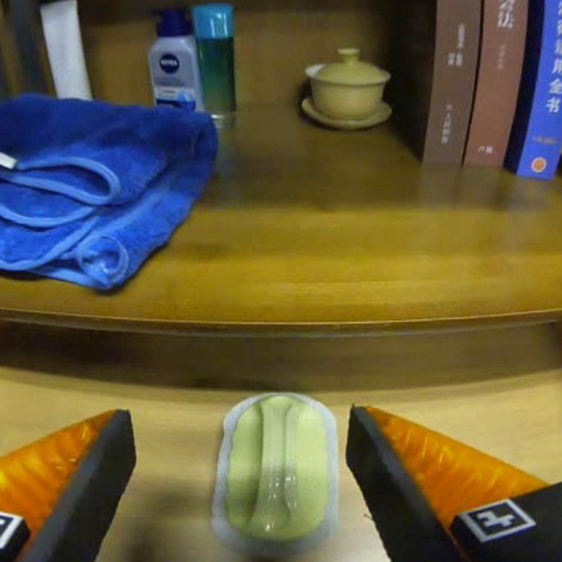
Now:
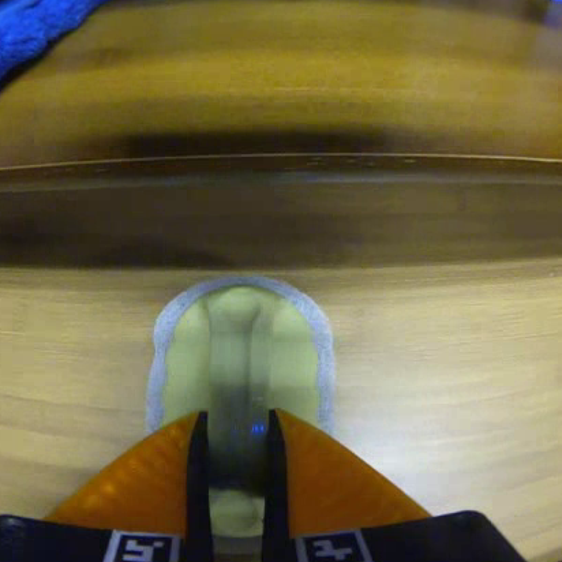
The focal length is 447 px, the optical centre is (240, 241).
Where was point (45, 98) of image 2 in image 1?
[177, 277]
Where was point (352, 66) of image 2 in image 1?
[363, 265]
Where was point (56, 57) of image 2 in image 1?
[176, 245]
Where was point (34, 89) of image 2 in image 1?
[167, 268]
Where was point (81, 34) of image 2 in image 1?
[188, 227]
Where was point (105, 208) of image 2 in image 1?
[183, 344]
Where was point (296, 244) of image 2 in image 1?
[323, 374]
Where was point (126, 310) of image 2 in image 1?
[200, 416]
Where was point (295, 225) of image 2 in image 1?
[322, 361]
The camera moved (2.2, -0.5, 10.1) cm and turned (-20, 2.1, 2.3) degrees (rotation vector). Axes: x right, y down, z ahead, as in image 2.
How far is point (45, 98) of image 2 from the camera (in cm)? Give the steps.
Match in image 1: (177, 277)
Lens distortion: too large to triangulate
Depth by eye ≈ 13.3 cm
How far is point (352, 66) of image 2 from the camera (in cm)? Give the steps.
Match in image 1: (363, 265)
Lens distortion: too large to triangulate
Depth by eye ≈ 13.3 cm
